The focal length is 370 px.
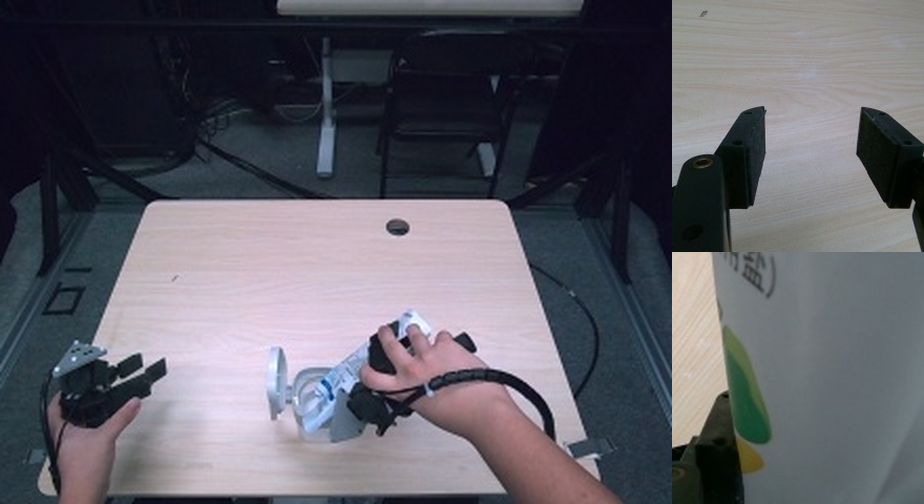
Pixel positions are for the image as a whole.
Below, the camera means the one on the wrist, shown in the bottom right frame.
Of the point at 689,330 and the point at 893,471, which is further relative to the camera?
the point at 689,330

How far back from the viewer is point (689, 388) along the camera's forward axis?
427 mm

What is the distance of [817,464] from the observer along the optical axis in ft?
0.205

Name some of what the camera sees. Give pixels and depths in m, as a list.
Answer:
- white salt bag (896, 360): 0.048 m

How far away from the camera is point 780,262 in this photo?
0.157ft

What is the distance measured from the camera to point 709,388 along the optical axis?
0.465 metres

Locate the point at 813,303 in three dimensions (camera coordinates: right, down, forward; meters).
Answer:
(0.002, -0.010, 0.048)

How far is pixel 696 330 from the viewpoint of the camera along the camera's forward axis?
1.118 feet

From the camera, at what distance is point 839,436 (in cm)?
5.7

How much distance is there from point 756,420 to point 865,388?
2.3 cm

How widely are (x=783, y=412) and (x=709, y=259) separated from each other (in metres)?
0.246

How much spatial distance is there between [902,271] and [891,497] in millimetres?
38

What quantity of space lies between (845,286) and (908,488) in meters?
0.035

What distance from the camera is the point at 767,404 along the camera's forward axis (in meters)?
0.062

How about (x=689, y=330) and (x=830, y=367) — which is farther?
(x=689, y=330)

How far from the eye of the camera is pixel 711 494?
8.0 cm

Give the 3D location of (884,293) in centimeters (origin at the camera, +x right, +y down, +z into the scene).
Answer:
(1.0, -1.0, 4.3)
